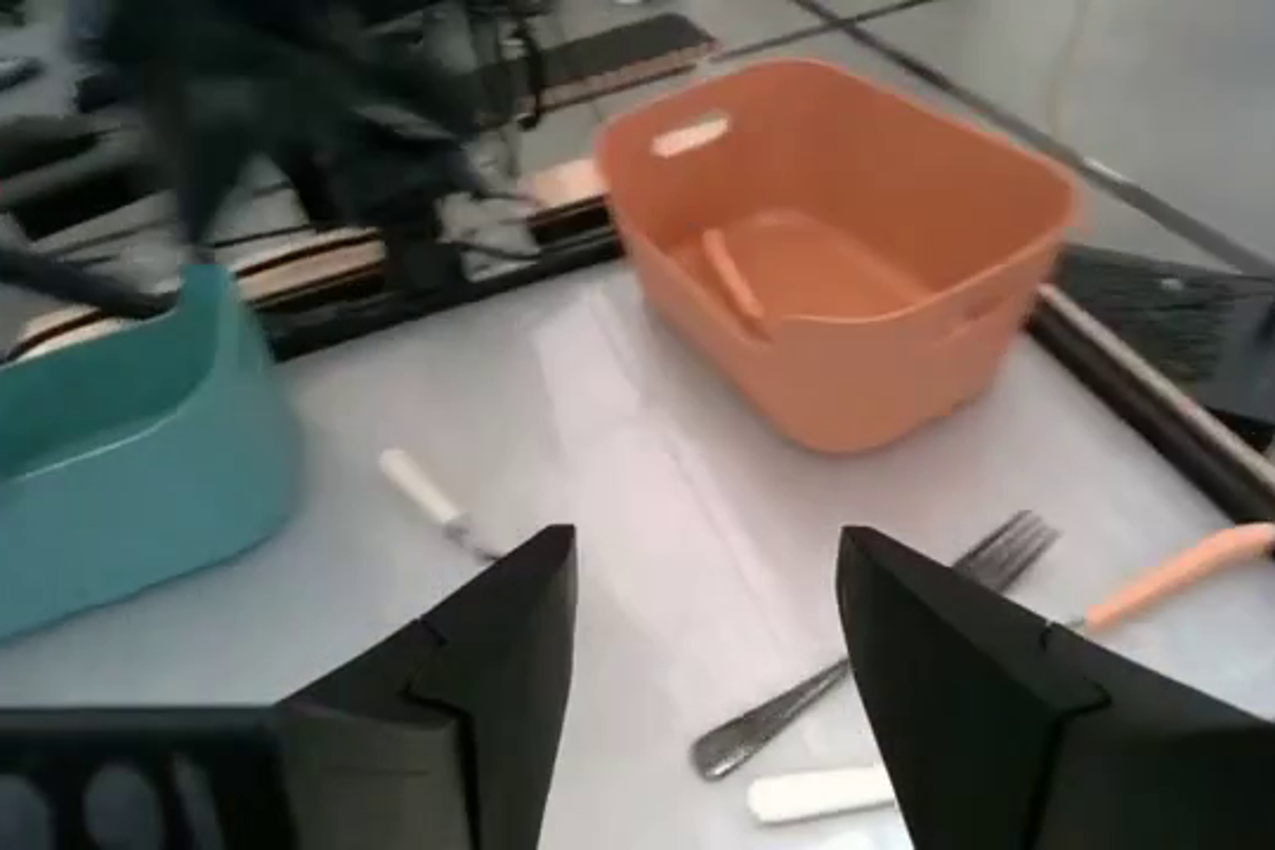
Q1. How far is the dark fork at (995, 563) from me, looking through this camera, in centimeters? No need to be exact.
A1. About 37 cm.

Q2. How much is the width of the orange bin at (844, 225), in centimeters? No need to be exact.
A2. About 29 cm.

